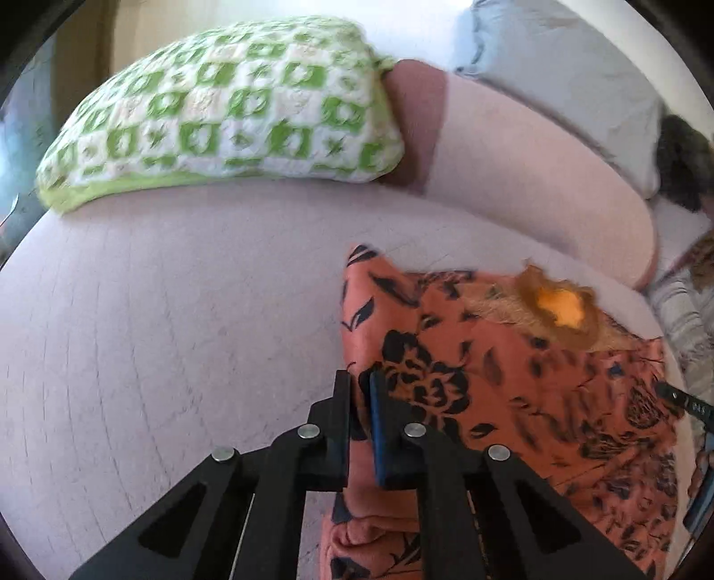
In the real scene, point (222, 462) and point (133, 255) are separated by 220 millimeters, point to point.
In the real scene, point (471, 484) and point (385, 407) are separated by 42 millimeters, point to point.
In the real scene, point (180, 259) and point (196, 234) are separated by 36 millimeters, point to point.
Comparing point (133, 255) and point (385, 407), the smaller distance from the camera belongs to point (385, 407).
